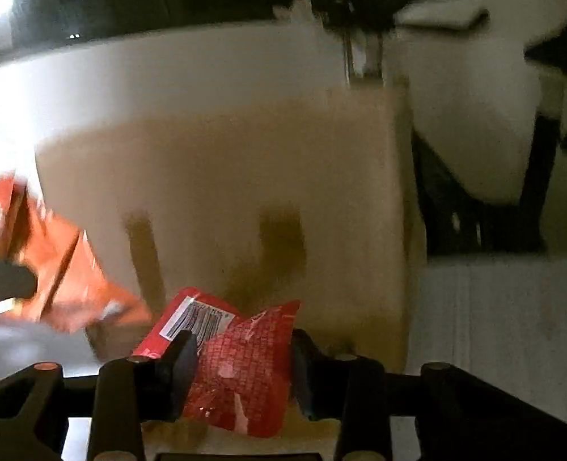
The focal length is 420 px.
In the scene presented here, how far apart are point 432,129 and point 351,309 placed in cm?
125.7

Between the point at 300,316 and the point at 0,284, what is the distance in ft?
0.602

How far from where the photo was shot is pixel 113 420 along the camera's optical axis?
6.7 cm

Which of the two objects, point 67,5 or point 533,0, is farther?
point 67,5

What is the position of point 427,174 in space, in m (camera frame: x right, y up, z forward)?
(0.403, 0.154, 1.136)

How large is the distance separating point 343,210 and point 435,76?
125.4 centimetres

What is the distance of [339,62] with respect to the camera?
63.65 inches

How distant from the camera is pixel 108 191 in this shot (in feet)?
0.978

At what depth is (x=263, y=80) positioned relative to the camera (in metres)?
1.456

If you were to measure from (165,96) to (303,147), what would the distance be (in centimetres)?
117.1

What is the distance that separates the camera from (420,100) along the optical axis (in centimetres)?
137.2

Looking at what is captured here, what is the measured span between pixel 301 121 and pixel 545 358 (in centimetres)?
28.6

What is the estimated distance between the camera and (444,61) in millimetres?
1244

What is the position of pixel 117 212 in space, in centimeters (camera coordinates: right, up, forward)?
(-12.3, 1.4, 30.0)

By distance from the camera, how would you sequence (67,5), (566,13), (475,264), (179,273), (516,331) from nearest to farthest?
(179,273) < (516,331) < (475,264) < (566,13) < (67,5)

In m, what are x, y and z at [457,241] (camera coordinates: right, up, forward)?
(0.407, -0.025, 0.933)

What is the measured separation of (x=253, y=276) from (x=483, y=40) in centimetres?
119.8

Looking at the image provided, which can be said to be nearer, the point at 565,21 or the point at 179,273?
the point at 179,273

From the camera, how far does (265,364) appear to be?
0.121 m

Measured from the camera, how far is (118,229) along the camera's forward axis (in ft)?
1.003

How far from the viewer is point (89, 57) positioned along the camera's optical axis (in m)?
1.117

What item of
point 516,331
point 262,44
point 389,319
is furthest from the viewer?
point 262,44
